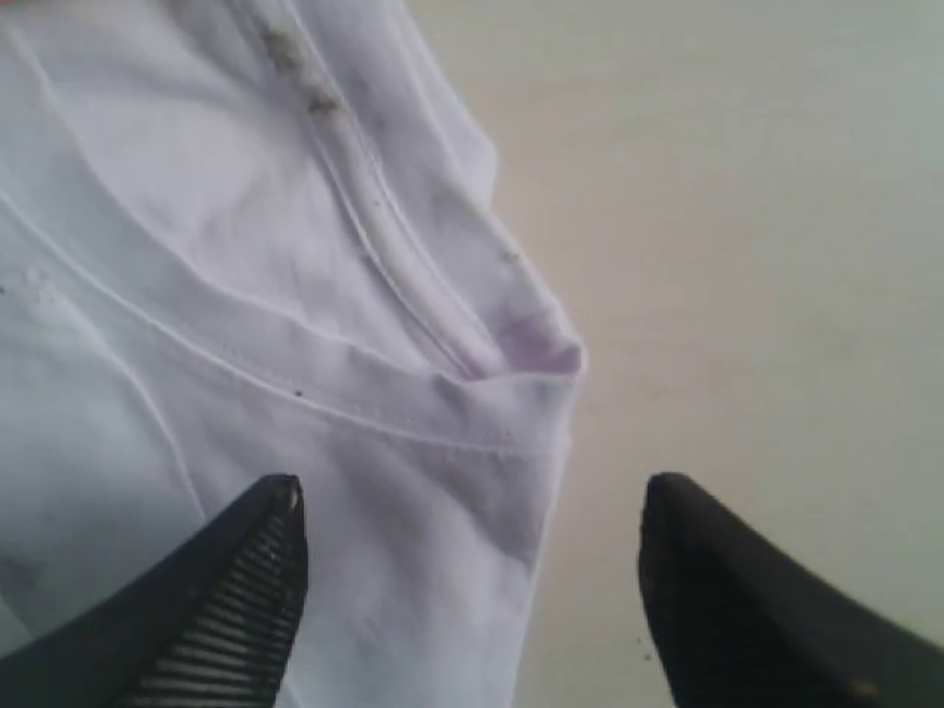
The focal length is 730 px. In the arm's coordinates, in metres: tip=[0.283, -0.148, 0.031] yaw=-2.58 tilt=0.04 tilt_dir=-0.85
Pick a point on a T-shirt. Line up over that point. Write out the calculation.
T-shirt: pixel (295, 294)
Going straight down, the gripper lands at: (476, 421)
Gap right in the image: about -0.039 m
Gap up in the image: about 0.027 m
Image right, in the arm's axes = (cos(yaw), sin(yaw)) = (cos(-2.58), sin(-2.58)) = (-0.846, -0.533)
Image up, in the arm's axes = (-sin(yaw), cos(yaw)) = (0.533, -0.846)
Move = gap right * image right + gap up * image up = -0.039 * (-0.846, -0.533) + 0.027 * (0.533, -0.846) = (0.047, -0.002) m
Target = tip + move = (0.283, -0.148) + (0.047, -0.002) = (0.330, -0.150) m
Distance to move = sqrt(0.047^2 + (-0.002)^2) = 0.047 m
Lined up before moving (within 0.02 m)? 0.047 >= 0.02, so no
